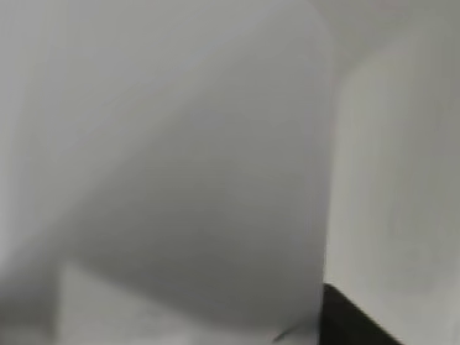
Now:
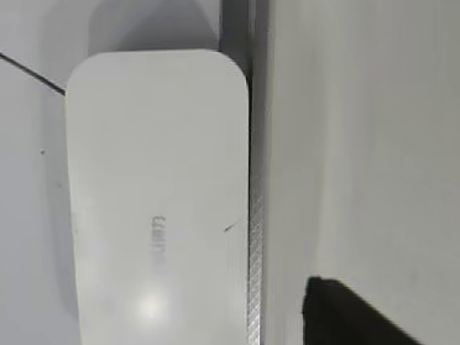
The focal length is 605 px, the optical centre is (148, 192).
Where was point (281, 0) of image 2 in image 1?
out of view
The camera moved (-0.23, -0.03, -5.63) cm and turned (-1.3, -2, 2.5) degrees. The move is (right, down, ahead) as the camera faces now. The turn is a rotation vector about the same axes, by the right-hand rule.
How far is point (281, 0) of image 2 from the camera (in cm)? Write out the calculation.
Match in image 1: out of view, so can't triangulate
Estimated depth ≈ 22.2 cm
